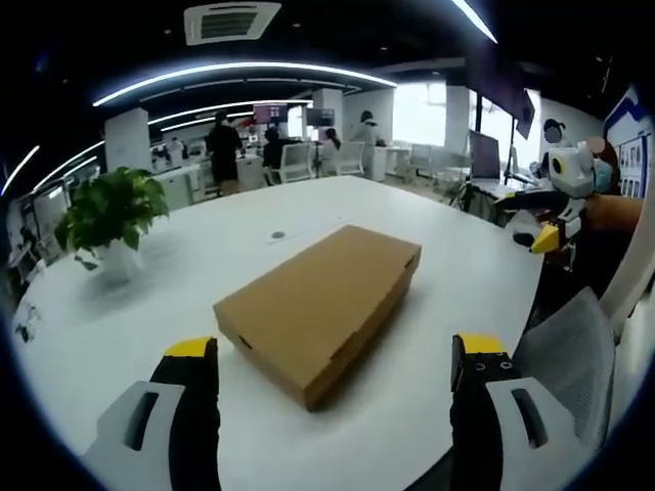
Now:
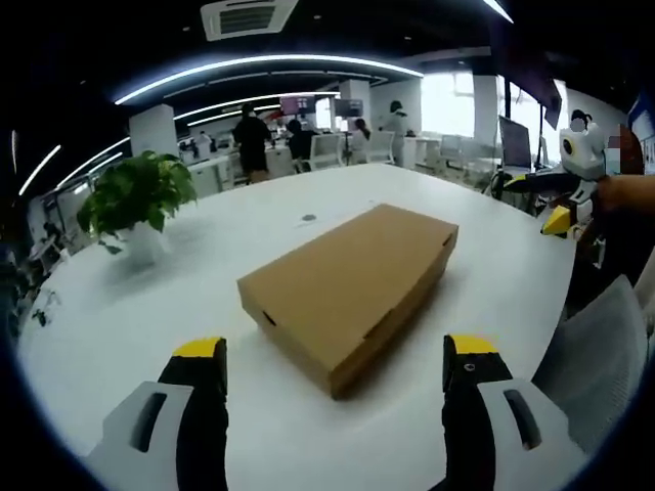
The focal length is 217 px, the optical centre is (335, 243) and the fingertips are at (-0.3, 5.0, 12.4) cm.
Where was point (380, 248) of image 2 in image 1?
[345, 271]
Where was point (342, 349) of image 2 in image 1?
[312, 369]
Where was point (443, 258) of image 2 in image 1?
[406, 279]
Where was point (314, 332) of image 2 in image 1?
[287, 355]
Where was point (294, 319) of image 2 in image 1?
[268, 342]
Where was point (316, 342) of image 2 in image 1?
[289, 363]
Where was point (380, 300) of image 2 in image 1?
[345, 321]
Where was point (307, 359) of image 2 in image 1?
[282, 379]
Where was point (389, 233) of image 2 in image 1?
[354, 256]
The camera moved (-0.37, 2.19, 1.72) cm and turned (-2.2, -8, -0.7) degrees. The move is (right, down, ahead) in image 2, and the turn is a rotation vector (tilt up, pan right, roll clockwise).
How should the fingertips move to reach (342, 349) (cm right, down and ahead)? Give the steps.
In image 1: (312, 369)
Lens distortion: too large to triangulate
Estimated depth ≈ 15.3 cm
Right of the camera ≈ 0.5 cm
Down from the camera ≈ 8.1 cm
From the fingertips = (right, down, depth) - fingertips = (0.5, 8.1, 15.3) - (-0.3, 5.0, 12.4) = (0.8, 3.1, 2.9) cm
If I closed now, would that point be between the fingertips? no
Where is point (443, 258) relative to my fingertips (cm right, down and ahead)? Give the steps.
In image 1: (406, 279)
Lens distortion: small
Corrected for the turn = (406, 279) rotated by (2.2, 8, 0.7) degrees = (440, 273)
Disparity in y = 273 - 258 = 15 px
Pixels from centre = 273 - 243 = 30 px
Depth = (focal length × move down - pixels from centre × move ahead) / disparity = (217 × 2.19 - 30 × 1.72) / 15 = (475.23 - 51.6) / 15 = 423.63 / 15 = 28.2 cm
Right of the camera ≈ 15.5 cm
Down from the camera ≈ 2.1 cm
From the fingertips = (right, down, depth) - fingertips = (15.5, 2.1, 28.2) - (-0.3, 5.0, 12.4) = (15.8, -2.9, 15.8) cm
If I closed now, would that point be between the fingertips? no
